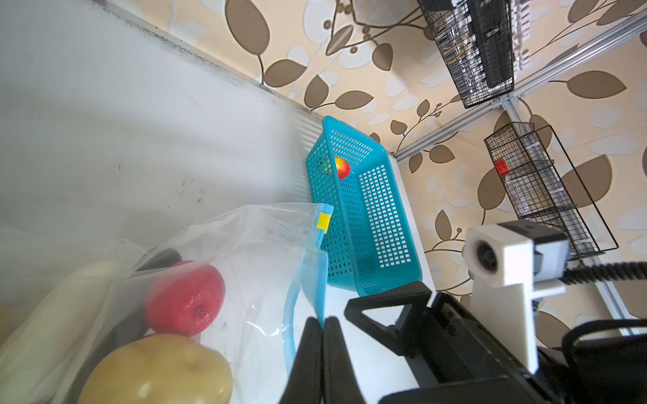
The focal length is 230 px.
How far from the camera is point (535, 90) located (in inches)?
28.58

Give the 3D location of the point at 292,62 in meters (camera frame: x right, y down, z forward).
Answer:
(-0.069, -0.298, 0.513)

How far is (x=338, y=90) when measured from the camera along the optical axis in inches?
24.16

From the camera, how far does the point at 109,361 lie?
0.499 ft

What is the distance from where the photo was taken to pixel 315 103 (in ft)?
2.11

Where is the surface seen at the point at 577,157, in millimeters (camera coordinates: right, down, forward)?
(732, -119, 644)

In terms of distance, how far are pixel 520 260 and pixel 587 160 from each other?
32.26 inches

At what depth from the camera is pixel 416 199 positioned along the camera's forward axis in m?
0.96

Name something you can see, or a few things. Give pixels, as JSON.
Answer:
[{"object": "yellow slider", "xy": [322, 221]}]

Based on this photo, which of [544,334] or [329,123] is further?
[544,334]

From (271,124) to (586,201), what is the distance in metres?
0.87

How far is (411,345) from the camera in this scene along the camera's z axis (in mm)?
198

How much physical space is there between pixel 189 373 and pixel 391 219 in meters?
0.52

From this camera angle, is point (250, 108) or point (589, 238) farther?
point (589, 238)

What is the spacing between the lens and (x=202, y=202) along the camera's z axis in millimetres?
337

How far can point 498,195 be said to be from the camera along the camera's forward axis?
0.77m

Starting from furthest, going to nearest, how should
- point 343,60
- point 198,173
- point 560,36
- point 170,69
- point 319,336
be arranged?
point 560,36, point 343,60, point 170,69, point 198,173, point 319,336

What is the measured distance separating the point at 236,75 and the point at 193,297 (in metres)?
0.46
